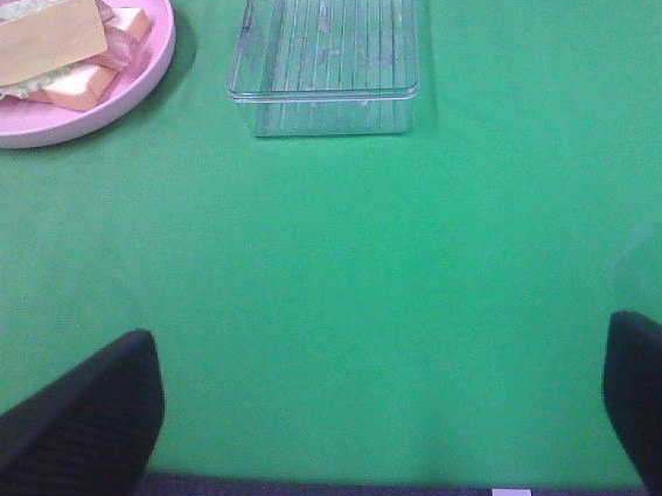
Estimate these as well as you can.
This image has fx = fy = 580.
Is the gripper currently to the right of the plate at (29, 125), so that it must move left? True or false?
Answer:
true
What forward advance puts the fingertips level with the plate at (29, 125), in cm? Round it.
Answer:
Depth-wise, along the approach, the plate at (29, 125) lies in front of the fingers by 34 cm.
